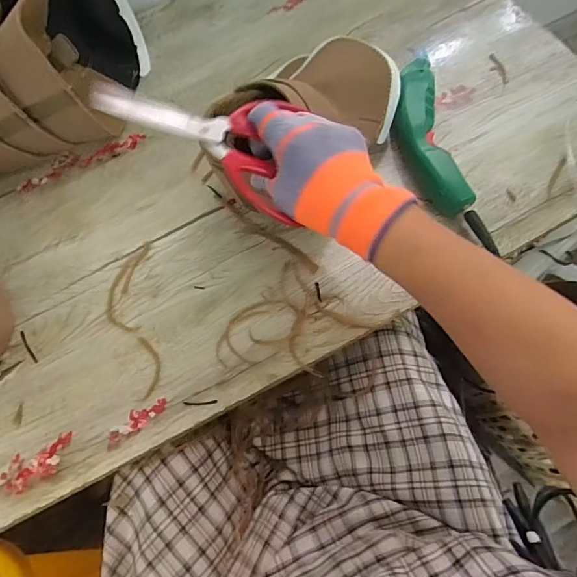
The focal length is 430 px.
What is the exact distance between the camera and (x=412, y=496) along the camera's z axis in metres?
0.418

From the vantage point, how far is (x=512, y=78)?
0.582 metres

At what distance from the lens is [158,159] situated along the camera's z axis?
22.05 inches

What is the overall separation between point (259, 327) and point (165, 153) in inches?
10.68

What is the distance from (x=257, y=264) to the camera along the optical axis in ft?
1.601

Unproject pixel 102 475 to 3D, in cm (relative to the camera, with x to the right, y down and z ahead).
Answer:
(-17.6, 17.7, 41.1)

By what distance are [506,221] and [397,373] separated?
0.217m

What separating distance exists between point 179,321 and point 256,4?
0.516 meters

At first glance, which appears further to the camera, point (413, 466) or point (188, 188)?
point (188, 188)

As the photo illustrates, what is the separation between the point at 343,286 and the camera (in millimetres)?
475

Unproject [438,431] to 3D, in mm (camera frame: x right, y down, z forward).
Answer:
(150, 143, 433)

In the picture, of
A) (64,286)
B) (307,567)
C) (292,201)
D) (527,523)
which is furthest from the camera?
(64,286)

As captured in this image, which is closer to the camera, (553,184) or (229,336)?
(229,336)

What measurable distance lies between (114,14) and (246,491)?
0.615 metres

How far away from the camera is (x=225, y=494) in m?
0.443

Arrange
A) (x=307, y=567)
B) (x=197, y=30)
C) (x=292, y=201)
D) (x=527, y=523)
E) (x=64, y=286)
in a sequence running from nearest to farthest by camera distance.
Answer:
(x=292, y=201) < (x=307, y=567) < (x=527, y=523) < (x=64, y=286) < (x=197, y=30)

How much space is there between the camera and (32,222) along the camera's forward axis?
529 millimetres

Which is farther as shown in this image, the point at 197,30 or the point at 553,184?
the point at 197,30

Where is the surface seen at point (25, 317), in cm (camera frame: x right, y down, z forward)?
(-29.2, 3.2, 48.2)

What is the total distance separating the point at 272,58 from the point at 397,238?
42.9 centimetres

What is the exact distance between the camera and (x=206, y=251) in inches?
19.64

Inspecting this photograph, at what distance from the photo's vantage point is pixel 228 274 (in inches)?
19.06

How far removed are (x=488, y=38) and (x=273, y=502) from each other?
66.5 cm
